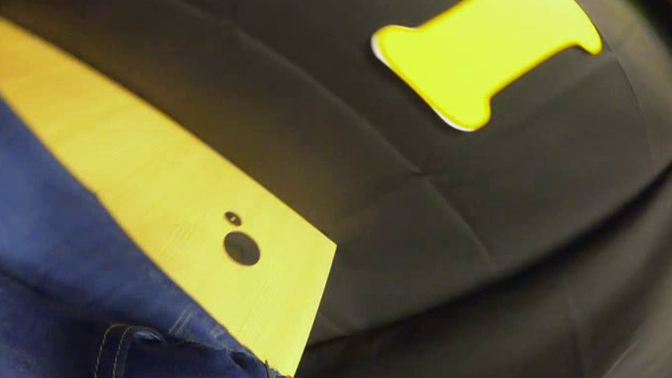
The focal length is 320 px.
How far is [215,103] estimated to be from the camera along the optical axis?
0.413 meters

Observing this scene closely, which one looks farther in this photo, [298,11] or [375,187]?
[375,187]

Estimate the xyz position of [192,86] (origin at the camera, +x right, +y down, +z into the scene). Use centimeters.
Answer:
(-19.1, -17.4, 39.4)

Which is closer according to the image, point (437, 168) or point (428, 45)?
point (428, 45)

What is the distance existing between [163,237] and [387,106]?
1.085 ft

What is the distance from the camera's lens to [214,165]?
0.457m

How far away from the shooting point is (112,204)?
0.286 meters

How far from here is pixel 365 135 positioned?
1.409ft

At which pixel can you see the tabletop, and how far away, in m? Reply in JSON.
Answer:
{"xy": [242, 248], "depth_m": 0.398}

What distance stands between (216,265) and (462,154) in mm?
376

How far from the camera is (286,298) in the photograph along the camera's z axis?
1.317ft

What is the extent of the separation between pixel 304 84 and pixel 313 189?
0.200 meters

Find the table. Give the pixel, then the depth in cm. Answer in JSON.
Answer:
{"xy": [175, 174], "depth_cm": 38.7}

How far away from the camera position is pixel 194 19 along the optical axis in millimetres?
318

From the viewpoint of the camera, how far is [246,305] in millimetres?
344

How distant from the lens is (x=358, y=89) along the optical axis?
38.2cm

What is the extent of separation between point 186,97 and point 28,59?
12.29 inches

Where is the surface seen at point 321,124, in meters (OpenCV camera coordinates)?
(-0.016, -0.100, 0.422)
